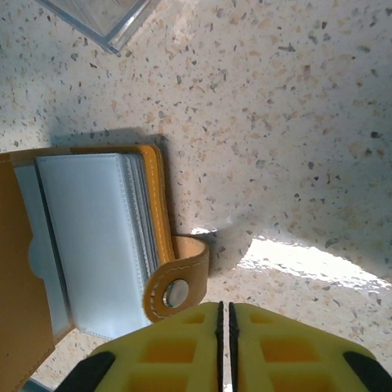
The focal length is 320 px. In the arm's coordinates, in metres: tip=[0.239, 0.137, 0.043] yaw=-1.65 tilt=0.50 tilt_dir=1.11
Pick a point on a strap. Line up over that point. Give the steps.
Strap: pixel (173, 282)
Spot straight below the gripper: (268, 264)
Gap right in the image: about -0.022 m
Gap up in the image: about 0.003 m
Image right, in the arm's axes = (cos(yaw), sin(yaw)) = (cos(-1.65), sin(-1.65)) = (-0.079, -0.997)
Image up, in the arm's axes = (-sin(yaw), cos(yaw)) = (0.997, -0.079)
Move = gap right * image right + gap up * image up = -0.022 * (-0.079, -0.997) + 0.003 * (0.997, -0.079) = (0.005, 0.022) m
New position = tip + move = (0.239, 0.137) + (0.005, 0.022) = (0.244, 0.159) m
Distance to move = sqrt(0.005^2 + 0.022^2) = 0.023 m
Lined up to begin with (within 0.02 m)? 0.023 >= 0.02, so no
